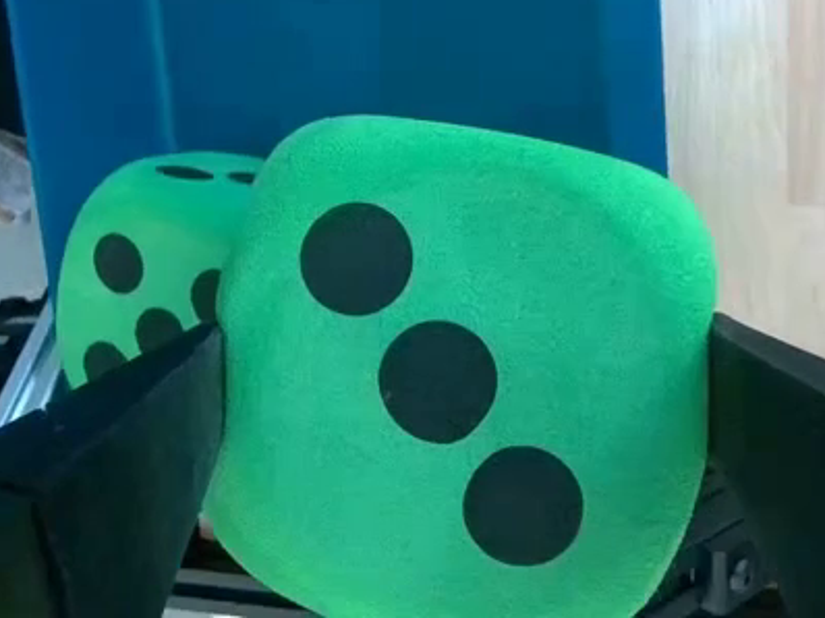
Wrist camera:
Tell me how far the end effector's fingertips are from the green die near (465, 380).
Distance is 0.012 metres.

